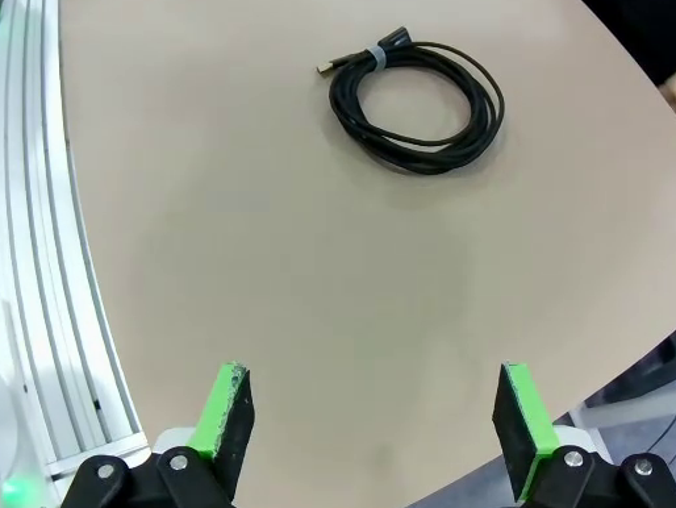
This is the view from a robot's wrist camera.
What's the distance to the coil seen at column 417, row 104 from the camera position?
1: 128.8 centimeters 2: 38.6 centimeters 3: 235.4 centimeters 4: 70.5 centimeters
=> 2
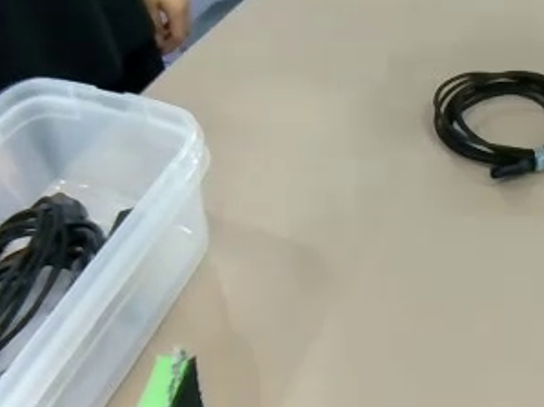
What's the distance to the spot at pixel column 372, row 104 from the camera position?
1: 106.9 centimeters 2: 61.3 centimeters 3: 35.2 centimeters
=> 2
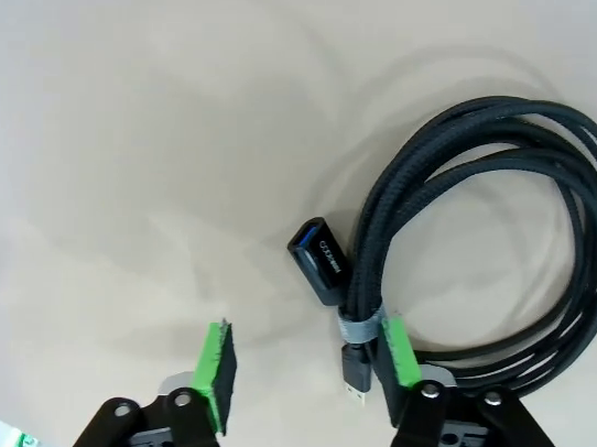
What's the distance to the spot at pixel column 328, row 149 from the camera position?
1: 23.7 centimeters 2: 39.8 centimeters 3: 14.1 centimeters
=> 3
